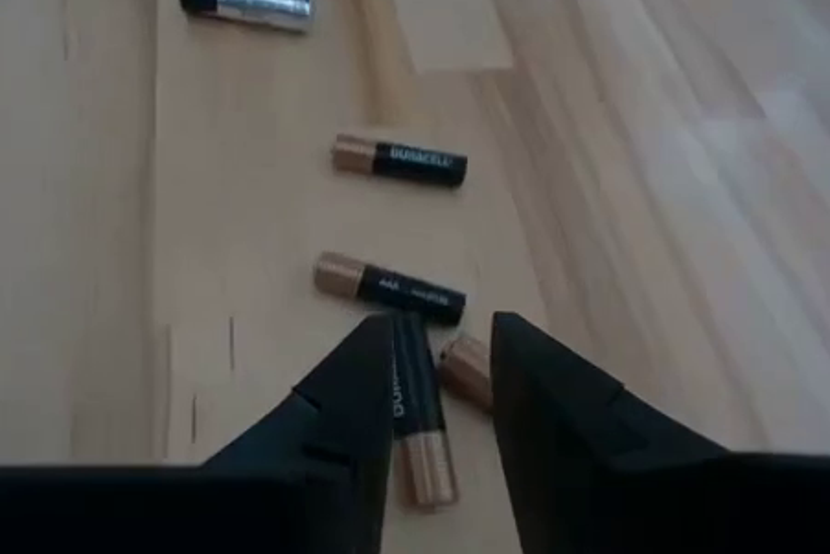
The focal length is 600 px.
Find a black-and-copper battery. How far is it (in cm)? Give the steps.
Position in the image: (350, 278)
Opposite edges: (314, 268), (464, 308)
Size in pixels = sqrt((464 - 314)^2 + (308 - 268)^2) = 155 px
Real size ≈ 4.3 cm
Distance from the camera = focal length * real size / size in pixels = 600 * 4.3 / 155 = 16.6 cm
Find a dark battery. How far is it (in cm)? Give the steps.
Position in the image: (420, 422)
Opposite edges: (398, 314), (433, 506)
Size in pixels = sqrt((433 - 398)^2 + (506 - 314)^2) = 195 px
Real size ≈ 4.7 cm
Distance from the camera = focal length * real size / size in pixels = 600 * 4.7 / 195 = 14.5 cm
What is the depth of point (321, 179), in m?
0.192
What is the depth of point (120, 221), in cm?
17.5
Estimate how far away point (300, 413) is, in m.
0.069
